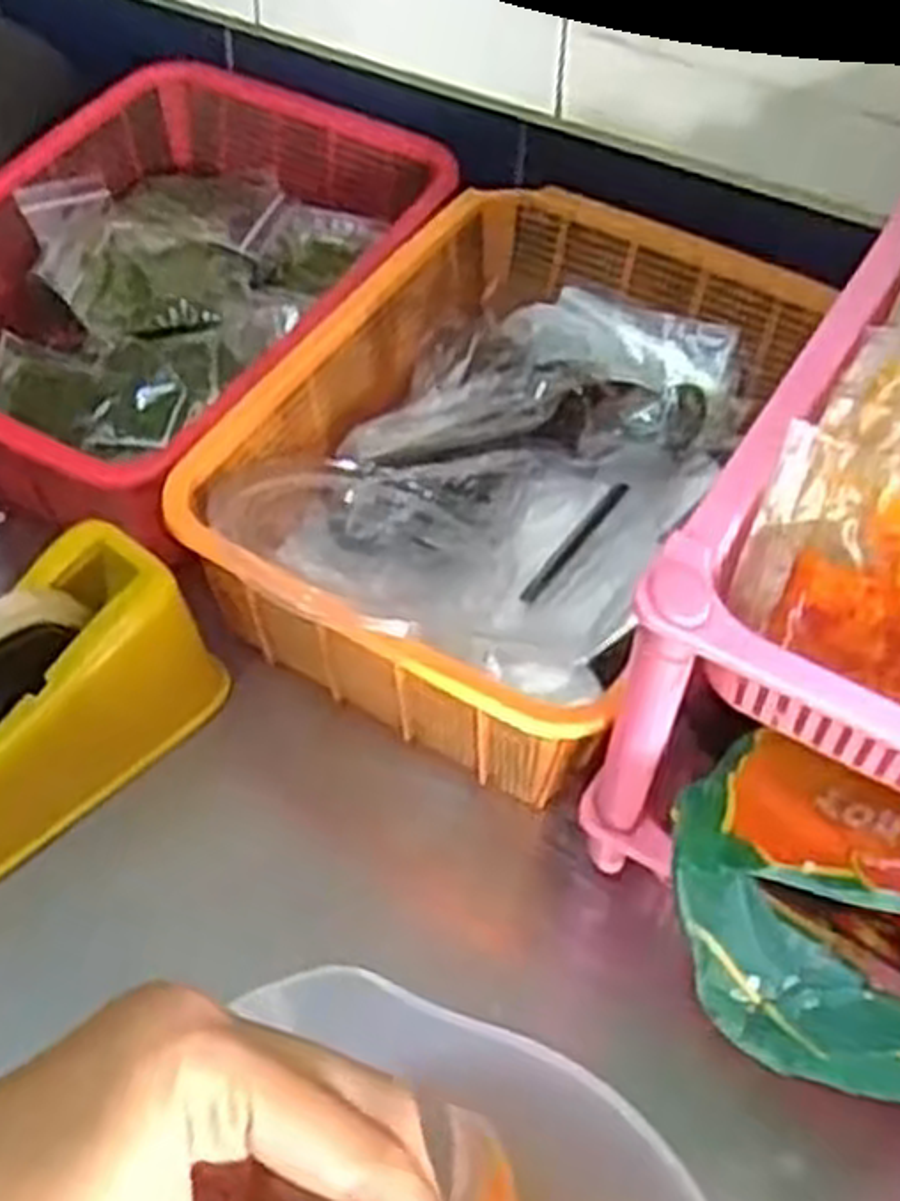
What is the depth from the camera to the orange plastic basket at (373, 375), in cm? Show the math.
Opposite edges: (598, 200), (338, 703)
Physical size across the line of sight ≈ 27.7 cm
Size in the image = sqrt((598 - 338)^2 + (703 - 200)^2) = 566 px
Focal length ≈ 1310 px
Distance from the camera = focal length * physical size / size in the image = 1310 * 27.7 / 566 = 64.1 cm
